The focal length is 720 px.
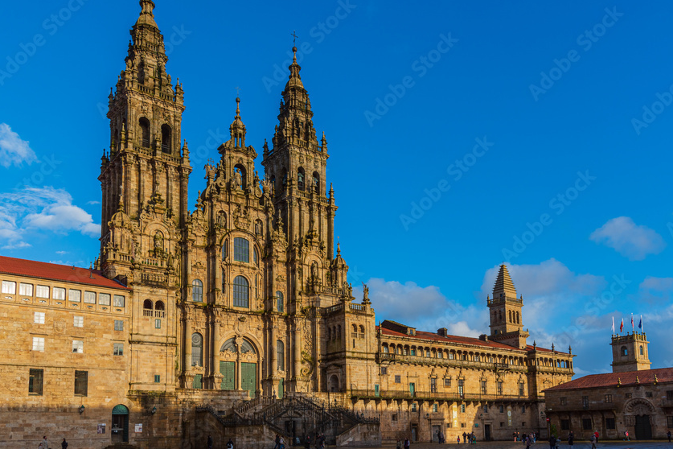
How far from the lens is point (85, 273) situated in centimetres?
6340

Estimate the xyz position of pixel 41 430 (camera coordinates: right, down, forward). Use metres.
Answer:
(-22.13, 15.46, 55.20)

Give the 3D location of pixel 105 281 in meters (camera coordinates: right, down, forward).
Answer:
(-19.94, 4.89, 63.15)

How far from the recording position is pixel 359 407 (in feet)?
257

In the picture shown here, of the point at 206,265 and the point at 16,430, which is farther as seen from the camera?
the point at 206,265

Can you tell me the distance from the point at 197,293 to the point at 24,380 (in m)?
22.3

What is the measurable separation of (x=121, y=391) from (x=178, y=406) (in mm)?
5573

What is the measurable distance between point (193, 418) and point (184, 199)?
24.4 metres

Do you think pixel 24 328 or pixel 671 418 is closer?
pixel 24 328

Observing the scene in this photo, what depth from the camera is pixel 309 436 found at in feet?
209

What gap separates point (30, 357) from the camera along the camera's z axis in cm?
5583

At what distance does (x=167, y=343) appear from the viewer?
2611 inches

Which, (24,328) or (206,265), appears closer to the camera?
(24,328)

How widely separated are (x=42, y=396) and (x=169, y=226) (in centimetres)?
2293

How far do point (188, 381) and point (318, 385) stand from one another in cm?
1608

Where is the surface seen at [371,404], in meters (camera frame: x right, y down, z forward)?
(3.88, 19.64, 79.42)

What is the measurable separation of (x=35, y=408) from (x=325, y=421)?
25105 millimetres

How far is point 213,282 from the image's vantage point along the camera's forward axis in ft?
247

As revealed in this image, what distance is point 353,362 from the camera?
79.0m

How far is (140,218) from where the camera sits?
7204 centimetres

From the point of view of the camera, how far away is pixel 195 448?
2494 inches
